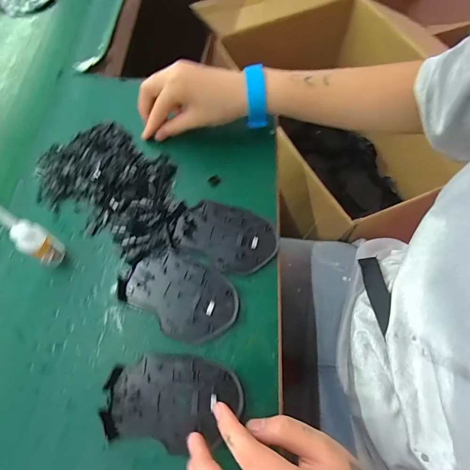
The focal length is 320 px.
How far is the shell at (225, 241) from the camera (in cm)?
34.7
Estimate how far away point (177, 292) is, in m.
0.316
